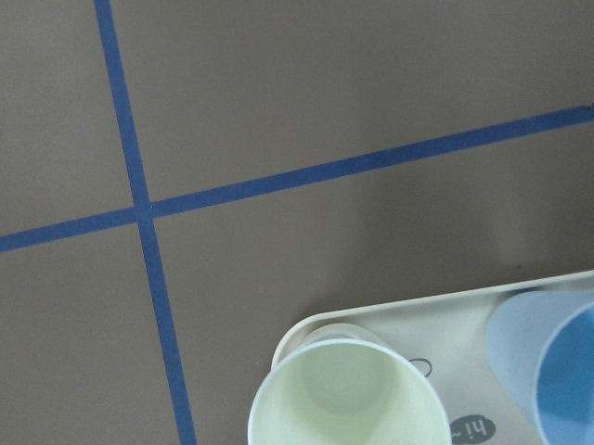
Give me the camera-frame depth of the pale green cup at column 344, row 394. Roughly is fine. I'd say 25 centimetres.
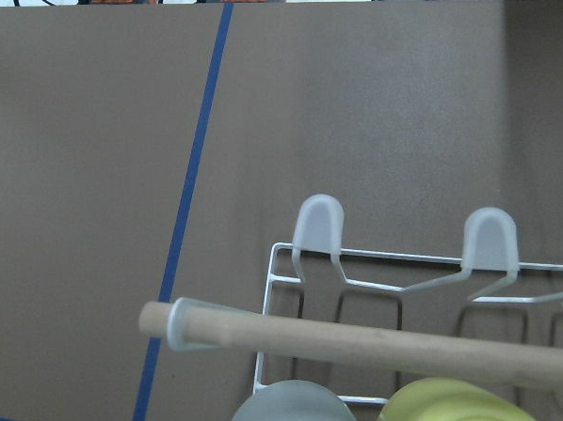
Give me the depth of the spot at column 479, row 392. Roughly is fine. I'd say 17 centimetres.
